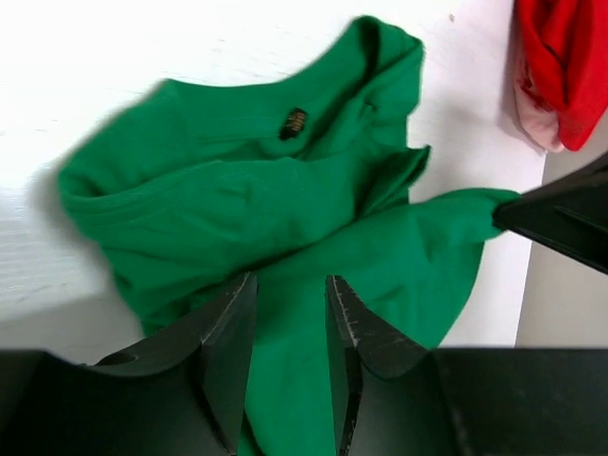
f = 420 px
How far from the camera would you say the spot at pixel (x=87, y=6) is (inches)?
5.5in
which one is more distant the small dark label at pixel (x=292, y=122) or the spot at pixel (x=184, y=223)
the small dark label at pixel (x=292, y=122)
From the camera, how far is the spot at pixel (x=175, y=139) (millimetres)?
162mm
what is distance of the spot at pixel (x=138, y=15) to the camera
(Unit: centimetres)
15.3cm
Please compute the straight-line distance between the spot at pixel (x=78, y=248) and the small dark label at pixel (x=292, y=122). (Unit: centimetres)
11.3cm
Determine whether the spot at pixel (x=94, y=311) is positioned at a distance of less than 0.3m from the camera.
yes
